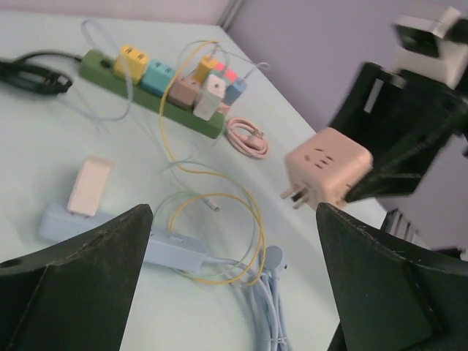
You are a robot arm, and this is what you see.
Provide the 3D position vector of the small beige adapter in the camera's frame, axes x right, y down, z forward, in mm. [-154, 14, 301]
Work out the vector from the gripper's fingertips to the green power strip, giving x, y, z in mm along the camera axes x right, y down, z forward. [-144, -147, 320]
